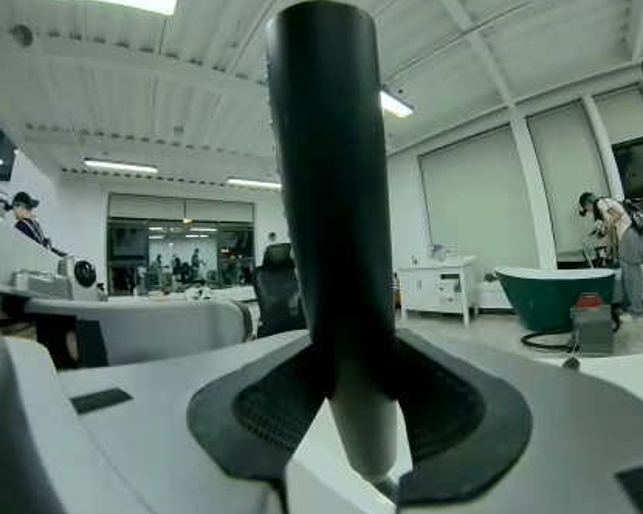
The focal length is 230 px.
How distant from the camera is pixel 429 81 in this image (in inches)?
80.33

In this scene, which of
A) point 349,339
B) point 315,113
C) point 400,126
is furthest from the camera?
point 400,126

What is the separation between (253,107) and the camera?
2571 millimetres

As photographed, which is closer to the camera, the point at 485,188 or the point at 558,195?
the point at 558,195

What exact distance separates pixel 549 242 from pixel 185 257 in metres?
6.612

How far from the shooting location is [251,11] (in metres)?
1.238

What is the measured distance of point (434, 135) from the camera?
10.292 ft

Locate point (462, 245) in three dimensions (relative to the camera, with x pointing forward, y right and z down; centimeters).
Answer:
(309.6, 208.7, -12.1)

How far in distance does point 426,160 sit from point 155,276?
604.0 cm

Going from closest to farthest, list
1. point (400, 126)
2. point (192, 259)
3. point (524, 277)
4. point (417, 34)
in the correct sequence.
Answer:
point (417, 34) → point (524, 277) → point (400, 126) → point (192, 259)

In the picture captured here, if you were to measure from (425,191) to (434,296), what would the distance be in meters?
1.756

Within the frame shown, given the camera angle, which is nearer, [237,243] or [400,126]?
[400,126]

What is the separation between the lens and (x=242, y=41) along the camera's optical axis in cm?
153.4

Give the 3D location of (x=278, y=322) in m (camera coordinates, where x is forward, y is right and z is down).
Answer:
(1.565, -0.289, 0.435)

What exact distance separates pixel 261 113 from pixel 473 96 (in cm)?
288.7

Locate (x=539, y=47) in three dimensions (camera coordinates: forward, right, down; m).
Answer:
(1.138, 2.187, -2.101)

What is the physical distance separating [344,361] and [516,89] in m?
3.626

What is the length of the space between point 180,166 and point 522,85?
19.162 ft

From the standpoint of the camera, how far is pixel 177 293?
16.551ft

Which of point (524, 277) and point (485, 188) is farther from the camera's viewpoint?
point (485, 188)

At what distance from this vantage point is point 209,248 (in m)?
5.384

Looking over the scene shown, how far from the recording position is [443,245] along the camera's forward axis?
10.970 feet

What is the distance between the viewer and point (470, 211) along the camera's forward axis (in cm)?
294.1
